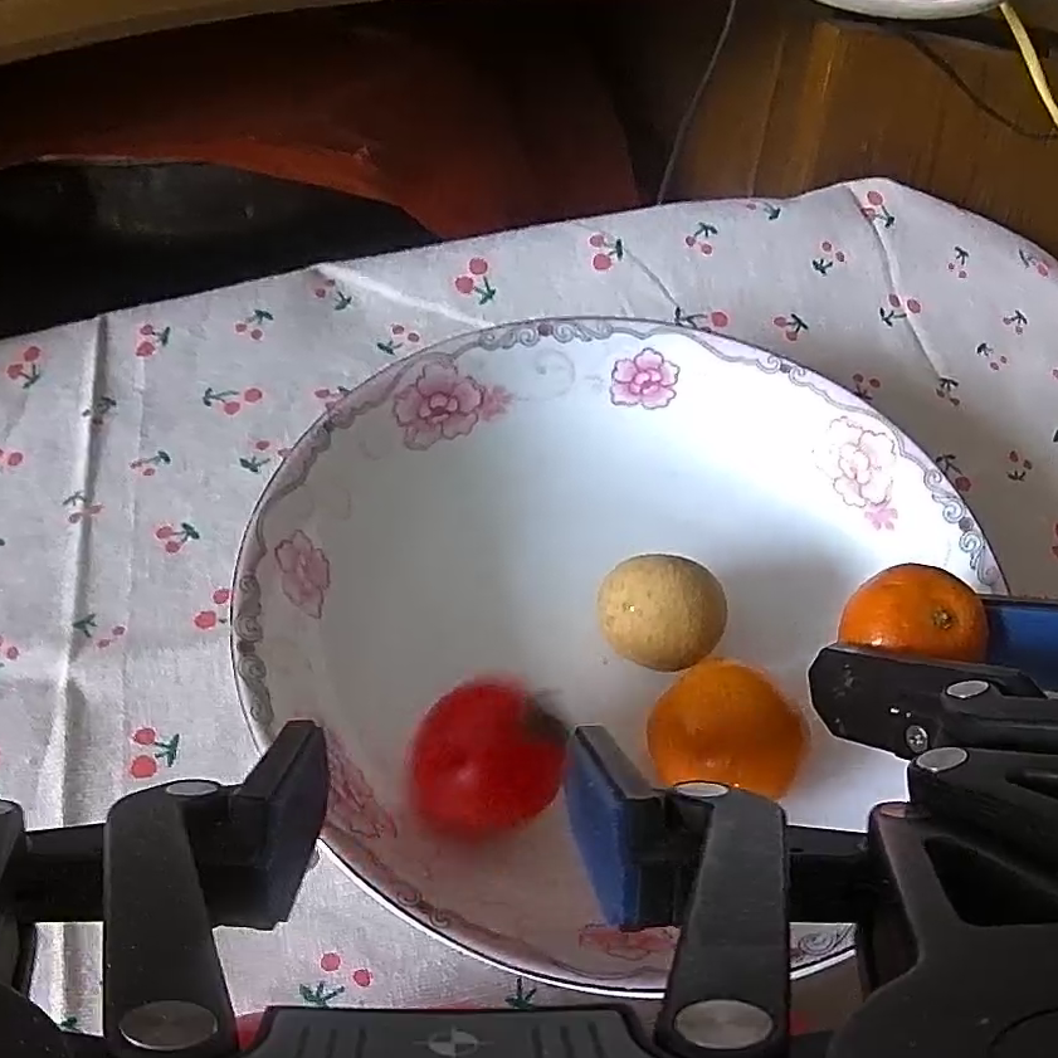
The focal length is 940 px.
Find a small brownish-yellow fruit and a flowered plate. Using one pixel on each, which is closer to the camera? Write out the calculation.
Small brownish-yellow fruit: pixel (659, 609), depth ≈ 20.8 cm
Flowered plate: pixel (437, 535), depth ≈ 24.3 cm
Comparison: 20.8 < 24.3
Answer: small brownish-yellow fruit
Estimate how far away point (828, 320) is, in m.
0.31
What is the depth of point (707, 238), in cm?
31.5
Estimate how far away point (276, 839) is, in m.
0.11
